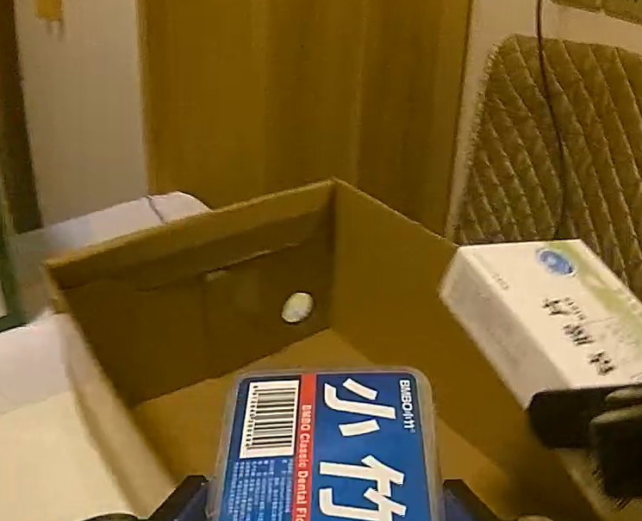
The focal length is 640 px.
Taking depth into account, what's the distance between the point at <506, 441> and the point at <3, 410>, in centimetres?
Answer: Estimated: 33.9 cm.
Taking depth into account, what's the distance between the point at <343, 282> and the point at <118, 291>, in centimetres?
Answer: Estimated: 16.8 cm.
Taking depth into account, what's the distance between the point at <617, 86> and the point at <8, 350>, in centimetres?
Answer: Estimated: 68.3 cm.
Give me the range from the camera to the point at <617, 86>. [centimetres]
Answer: Around 67.5 cm.
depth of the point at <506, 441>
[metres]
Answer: It's 0.363 m away.
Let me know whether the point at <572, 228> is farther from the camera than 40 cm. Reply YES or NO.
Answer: YES
